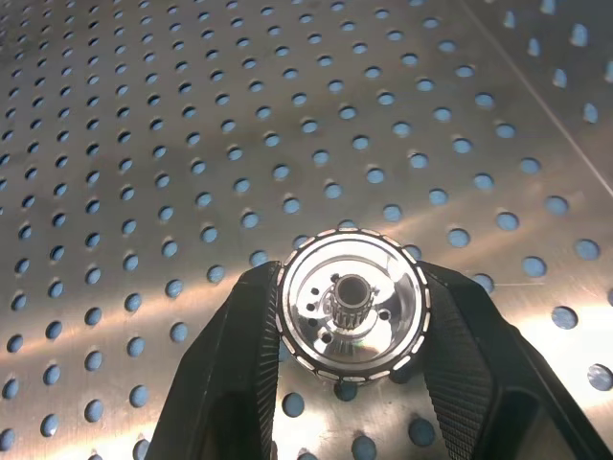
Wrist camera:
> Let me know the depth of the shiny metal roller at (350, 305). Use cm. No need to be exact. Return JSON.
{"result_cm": 8}
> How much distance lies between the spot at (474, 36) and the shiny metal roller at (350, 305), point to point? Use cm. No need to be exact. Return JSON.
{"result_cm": 14}
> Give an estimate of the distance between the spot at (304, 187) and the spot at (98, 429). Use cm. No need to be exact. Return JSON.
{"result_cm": 11}
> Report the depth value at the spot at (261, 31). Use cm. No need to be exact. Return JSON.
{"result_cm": 19}
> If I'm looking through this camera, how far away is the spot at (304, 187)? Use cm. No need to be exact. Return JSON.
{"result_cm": 15}
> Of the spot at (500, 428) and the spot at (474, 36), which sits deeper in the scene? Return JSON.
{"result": "spot at (474, 36)"}
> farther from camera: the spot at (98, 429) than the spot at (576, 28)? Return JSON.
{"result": false}
